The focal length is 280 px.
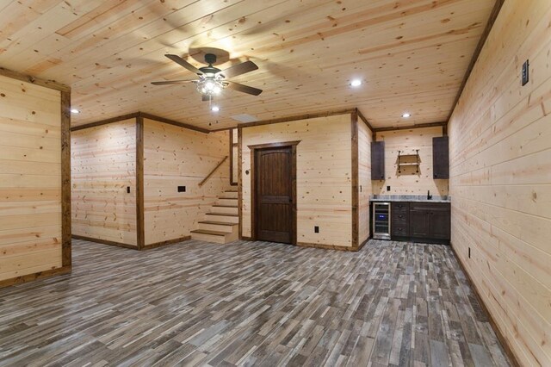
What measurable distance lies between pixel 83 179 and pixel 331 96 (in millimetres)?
5939

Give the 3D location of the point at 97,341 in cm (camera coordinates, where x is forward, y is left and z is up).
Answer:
(226, 144, -128)

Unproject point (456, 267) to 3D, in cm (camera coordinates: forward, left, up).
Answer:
(420, -273, -127)

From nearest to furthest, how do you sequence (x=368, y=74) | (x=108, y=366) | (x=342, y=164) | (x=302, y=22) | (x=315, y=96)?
1. (x=108, y=366)
2. (x=302, y=22)
3. (x=368, y=74)
4. (x=315, y=96)
5. (x=342, y=164)

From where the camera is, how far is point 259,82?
3.94 m

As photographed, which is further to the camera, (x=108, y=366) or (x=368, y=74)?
(x=368, y=74)

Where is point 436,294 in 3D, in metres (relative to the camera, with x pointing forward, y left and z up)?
(3.20, -1.85, -1.27)

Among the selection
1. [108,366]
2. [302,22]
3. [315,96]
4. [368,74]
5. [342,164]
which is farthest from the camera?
[342,164]

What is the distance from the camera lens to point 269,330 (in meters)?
2.43

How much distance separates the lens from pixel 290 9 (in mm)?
2324

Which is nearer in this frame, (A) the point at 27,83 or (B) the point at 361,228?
(A) the point at 27,83

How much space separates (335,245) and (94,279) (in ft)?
13.1

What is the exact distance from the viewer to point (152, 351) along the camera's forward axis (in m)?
2.12

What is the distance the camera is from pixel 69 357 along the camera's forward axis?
2.04 m

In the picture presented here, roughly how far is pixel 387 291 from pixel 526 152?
7.04 ft

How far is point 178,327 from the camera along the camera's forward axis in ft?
8.13

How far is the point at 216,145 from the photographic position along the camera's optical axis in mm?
7566

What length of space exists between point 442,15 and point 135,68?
3.36 meters

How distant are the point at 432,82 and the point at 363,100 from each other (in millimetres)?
1091

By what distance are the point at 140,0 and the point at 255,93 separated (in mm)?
1497

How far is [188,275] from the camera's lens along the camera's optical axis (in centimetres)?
394

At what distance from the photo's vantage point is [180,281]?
12.1ft

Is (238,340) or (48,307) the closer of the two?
(238,340)
